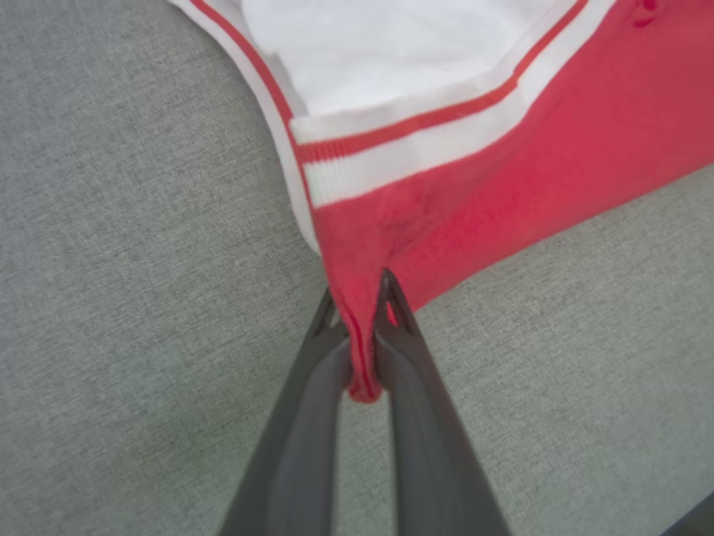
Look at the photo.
Q1. Could you estimate how far the point at [679, 415] is from the camera (mm)?
A1. 157

Q2. What's the difference between how far the point at [649, 313] is and how far the point at [120, 311] is from the camera (mm)?
A2. 29

Q3. Along the viewing direction, how far away is the point at [459, 65] (mm)?
A3. 124

Q4. At what distance from the camera does the point at [376, 479] appear (mm)?
A4. 135

